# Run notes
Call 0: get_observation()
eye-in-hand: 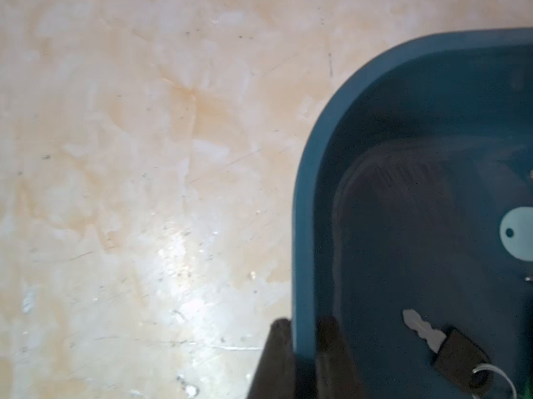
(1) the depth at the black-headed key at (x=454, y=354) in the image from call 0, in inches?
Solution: 5.6
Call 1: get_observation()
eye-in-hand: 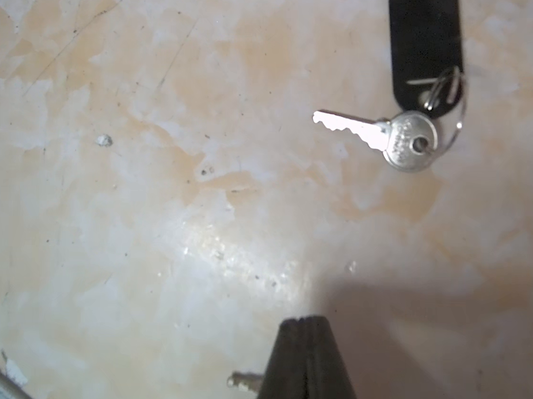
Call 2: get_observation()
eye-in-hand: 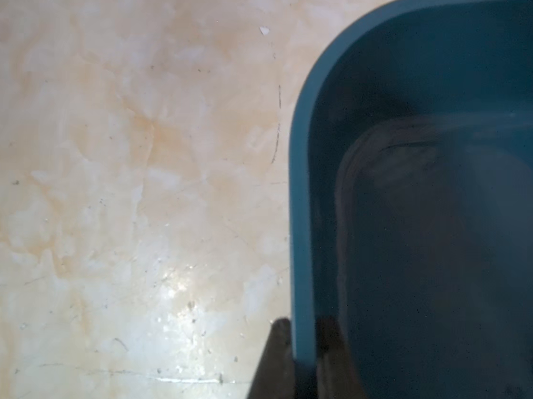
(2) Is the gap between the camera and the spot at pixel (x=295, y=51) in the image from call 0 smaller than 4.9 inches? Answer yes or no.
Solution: no
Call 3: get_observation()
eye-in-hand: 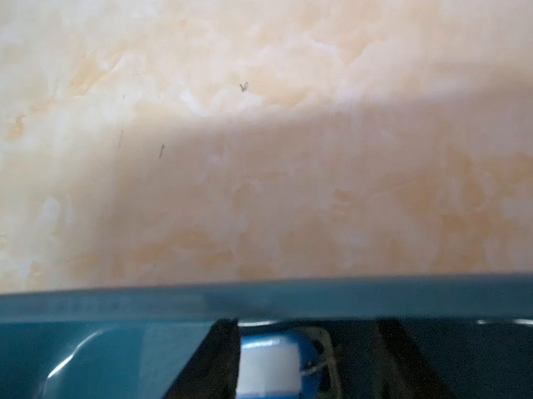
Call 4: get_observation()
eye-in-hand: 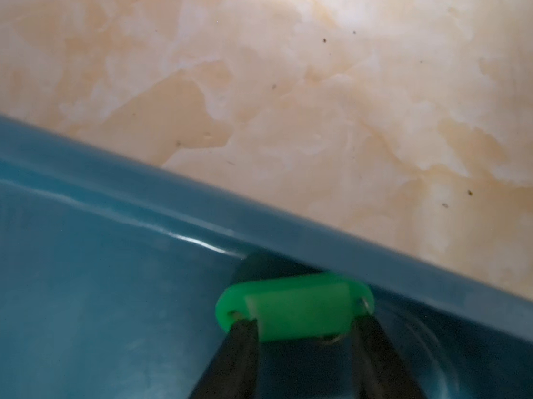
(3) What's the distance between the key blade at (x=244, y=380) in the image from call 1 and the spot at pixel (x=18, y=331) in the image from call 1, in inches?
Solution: 4.2
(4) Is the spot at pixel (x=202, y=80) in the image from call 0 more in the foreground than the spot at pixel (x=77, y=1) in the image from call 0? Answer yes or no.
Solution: yes
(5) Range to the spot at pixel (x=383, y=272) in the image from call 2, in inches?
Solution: 6.0
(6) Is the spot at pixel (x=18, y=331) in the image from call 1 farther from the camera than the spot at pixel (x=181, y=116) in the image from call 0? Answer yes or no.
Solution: no
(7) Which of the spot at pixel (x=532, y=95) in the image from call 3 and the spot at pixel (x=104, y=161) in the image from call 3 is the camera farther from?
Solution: spot at pixel (x=104, y=161) in the image from call 3
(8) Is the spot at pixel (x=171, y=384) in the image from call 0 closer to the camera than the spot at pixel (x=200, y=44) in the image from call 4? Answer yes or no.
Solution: no
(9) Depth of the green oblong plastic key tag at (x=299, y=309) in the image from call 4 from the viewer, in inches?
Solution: 3.8
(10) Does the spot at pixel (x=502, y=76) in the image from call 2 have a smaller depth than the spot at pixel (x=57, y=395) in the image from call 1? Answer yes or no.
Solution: yes
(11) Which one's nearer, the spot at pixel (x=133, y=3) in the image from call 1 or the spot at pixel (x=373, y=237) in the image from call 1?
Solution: spot at pixel (x=373, y=237) in the image from call 1
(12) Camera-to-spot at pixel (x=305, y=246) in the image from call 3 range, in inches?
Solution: 5.0
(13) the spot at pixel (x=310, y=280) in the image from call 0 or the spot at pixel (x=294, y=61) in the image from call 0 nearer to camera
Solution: spot at pixel (x=310, y=280) in the image from call 0
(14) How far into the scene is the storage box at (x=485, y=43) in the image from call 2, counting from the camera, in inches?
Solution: 4.3
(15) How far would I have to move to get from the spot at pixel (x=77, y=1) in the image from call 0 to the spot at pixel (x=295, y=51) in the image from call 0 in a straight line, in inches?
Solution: 6.9
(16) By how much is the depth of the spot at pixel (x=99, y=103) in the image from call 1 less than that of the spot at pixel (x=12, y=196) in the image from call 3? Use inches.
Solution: 1.7
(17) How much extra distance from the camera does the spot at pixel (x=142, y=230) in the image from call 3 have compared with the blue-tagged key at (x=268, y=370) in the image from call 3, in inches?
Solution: 1.5
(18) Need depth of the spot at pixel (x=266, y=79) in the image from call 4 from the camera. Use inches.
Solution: 4.5
